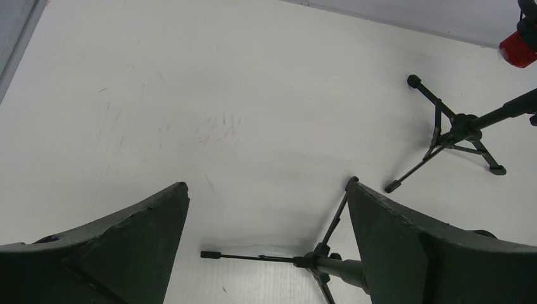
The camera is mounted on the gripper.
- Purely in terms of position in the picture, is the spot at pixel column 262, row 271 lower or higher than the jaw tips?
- Lower
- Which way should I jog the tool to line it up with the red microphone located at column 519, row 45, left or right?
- Right
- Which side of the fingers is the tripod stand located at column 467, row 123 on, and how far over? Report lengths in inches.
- Right by 9.6 in
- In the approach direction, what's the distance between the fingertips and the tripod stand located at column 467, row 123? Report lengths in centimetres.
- 16.4 cm
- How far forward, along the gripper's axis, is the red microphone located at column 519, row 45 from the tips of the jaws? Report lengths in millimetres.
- 193 mm
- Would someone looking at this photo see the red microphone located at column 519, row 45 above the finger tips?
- Yes
